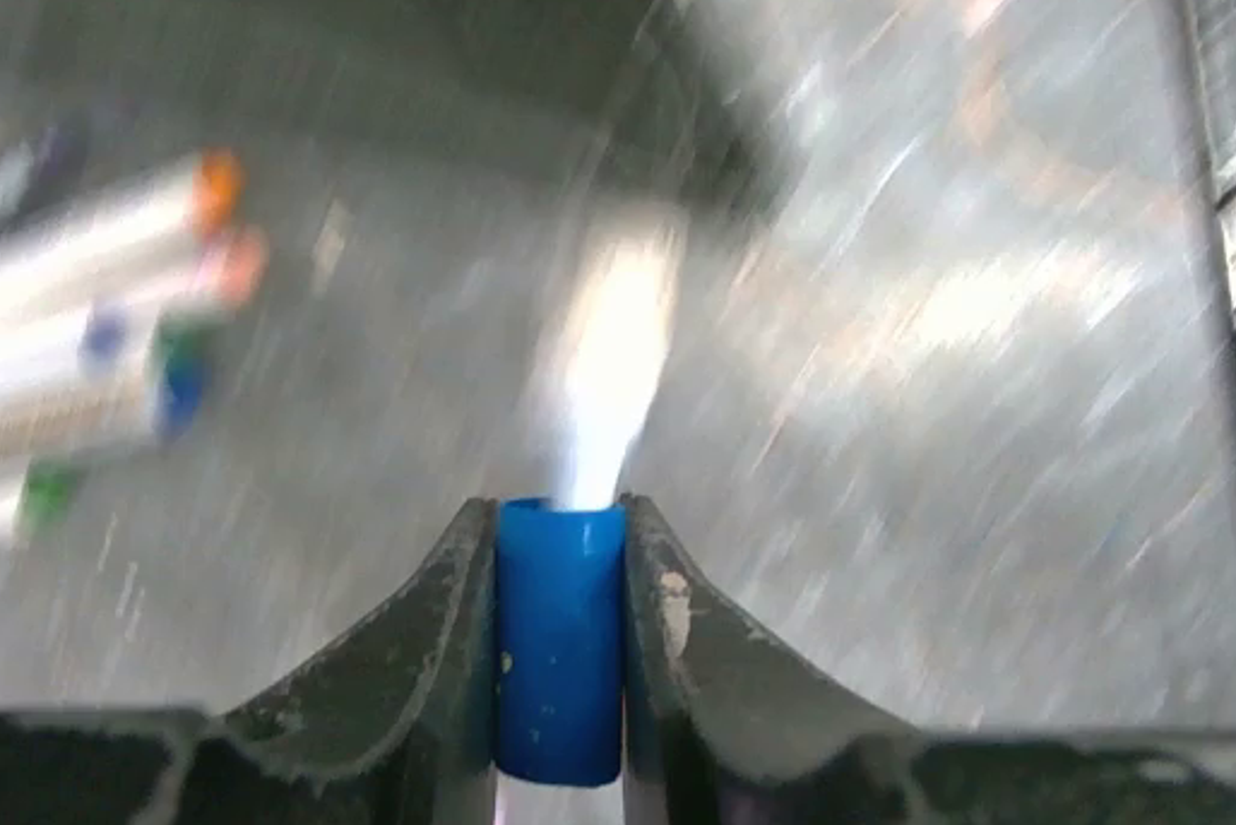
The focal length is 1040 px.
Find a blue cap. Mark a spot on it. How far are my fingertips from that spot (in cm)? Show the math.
Where the fingertips would meet: at (560, 521), depth ~ 14.9 cm
Blue cap: at (554, 544), depth ~ 12.2 cm
Forward = object depth - fingertip depth = 12.2 - 14.9 = -2.7 cm
Right of the fingertips ~ 0.0 cm
Down from the fingertips ~ 0.0 cm
Distance = sqrt(forward**2 + right**2 + down**2) = sqrt((-2.7)**2 + 0.0**2 + 0.0**2) = 2.7 cm
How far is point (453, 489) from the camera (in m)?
0.269
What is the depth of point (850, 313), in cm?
25.9
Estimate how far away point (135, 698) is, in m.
0.283
